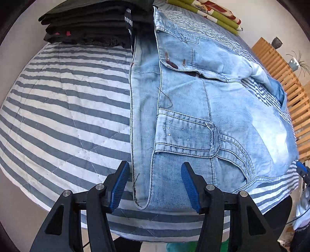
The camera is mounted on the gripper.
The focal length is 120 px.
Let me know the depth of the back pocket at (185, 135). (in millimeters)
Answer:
approximately 147 mm
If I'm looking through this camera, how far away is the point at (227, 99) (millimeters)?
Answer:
approximately 195 mm
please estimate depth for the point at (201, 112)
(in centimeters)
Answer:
approximately 17 cm
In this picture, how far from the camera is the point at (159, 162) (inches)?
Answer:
approximately 5 in
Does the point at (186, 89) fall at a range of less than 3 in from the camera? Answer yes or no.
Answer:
no
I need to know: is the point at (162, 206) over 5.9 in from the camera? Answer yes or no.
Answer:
no
